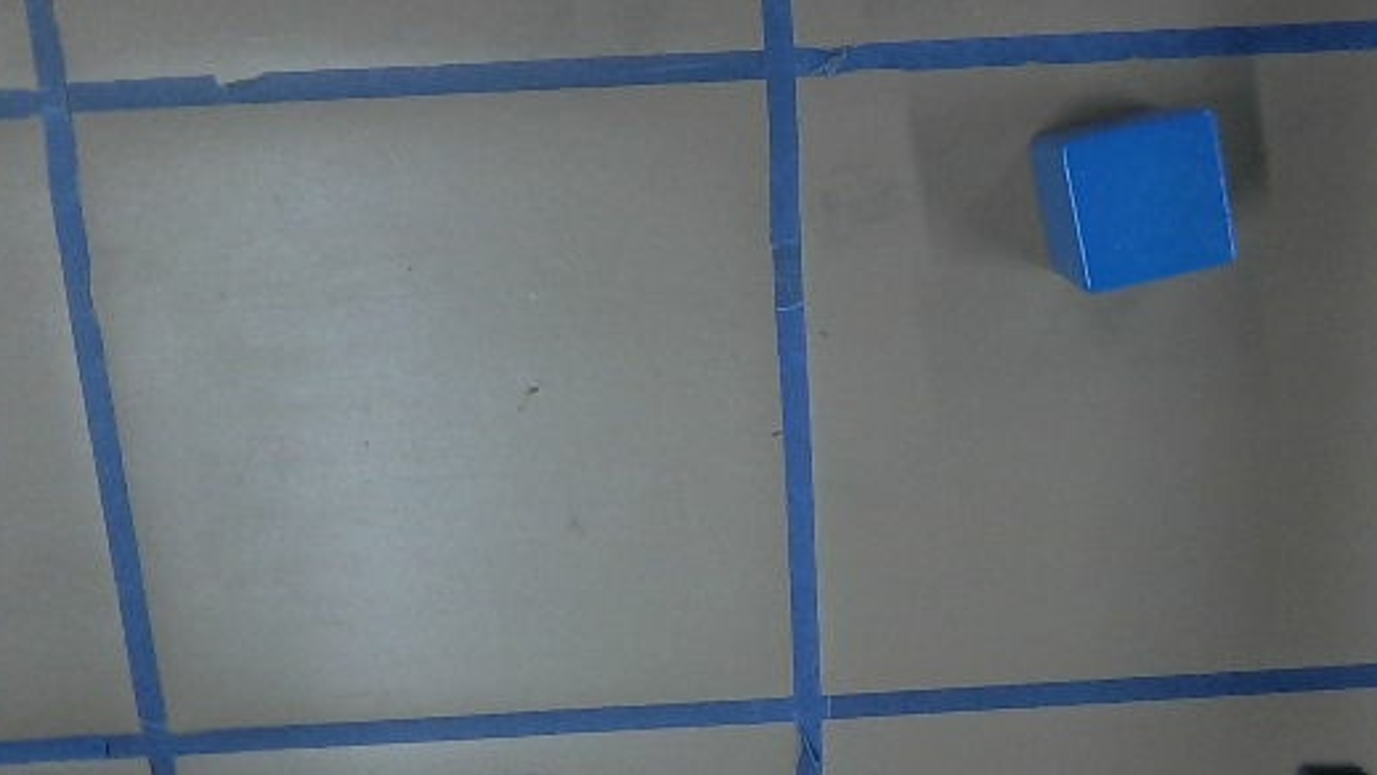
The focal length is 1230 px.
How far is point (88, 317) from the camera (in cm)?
43.0
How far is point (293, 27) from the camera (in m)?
0.412
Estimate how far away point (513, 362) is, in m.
0.439
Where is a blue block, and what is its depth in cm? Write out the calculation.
Position in the image: (1136, 208)
Edge pixels: (1122, 123), (1147, 280)
Span in the image = √((1147 − 1122)² + (280 − 123)²) = 159 px
Physical span ≈ 5.0 cm
Depth = focal length × physical span / span in the image = 1230 × 5.0 / 159 = 38.7 cm
